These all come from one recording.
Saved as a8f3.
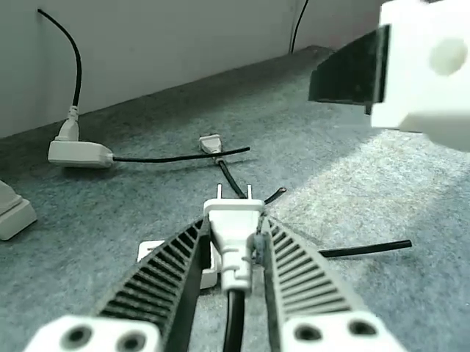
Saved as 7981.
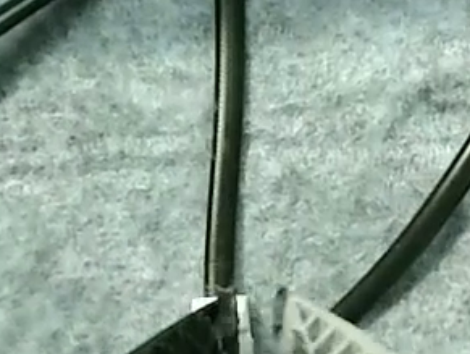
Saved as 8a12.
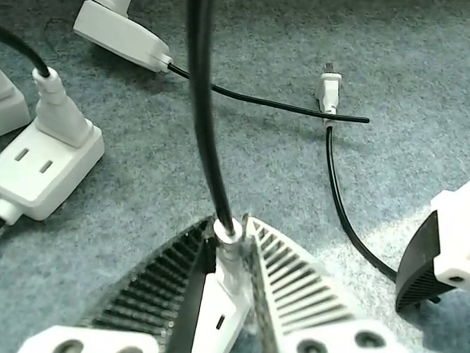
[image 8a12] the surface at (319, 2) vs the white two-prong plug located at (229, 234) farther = The surface at (319, 2).
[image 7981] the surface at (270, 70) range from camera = 13 cm.
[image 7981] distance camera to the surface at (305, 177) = 13 cm.
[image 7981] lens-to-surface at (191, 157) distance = 13 cm.
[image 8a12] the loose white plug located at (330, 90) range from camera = 23 cm.
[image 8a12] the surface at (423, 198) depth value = 22 cm.
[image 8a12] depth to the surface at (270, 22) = 28 cm.
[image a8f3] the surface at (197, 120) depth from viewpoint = 40 cm.
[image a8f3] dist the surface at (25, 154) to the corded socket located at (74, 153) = 8 cm.
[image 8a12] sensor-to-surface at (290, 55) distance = 27 cm.
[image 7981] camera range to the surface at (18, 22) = 13 cm.
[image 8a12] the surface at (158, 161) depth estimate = 19 cm.
